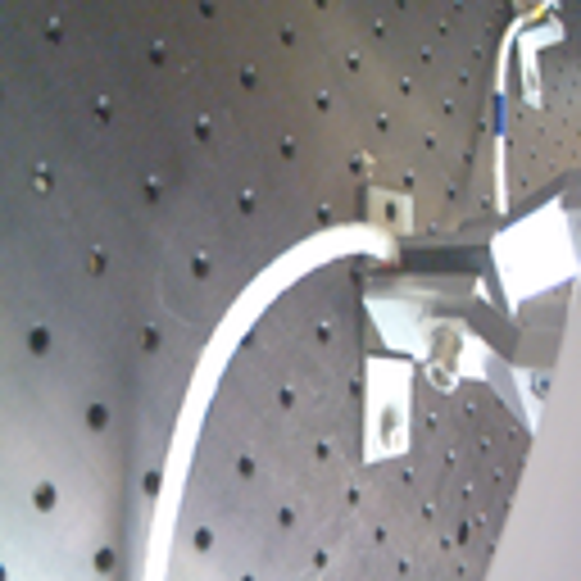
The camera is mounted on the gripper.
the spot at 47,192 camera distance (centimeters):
12.8
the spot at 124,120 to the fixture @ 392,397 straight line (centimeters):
13.8
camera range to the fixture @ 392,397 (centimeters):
20.3
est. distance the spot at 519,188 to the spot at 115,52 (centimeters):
25.4
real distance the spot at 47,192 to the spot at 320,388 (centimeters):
11.2
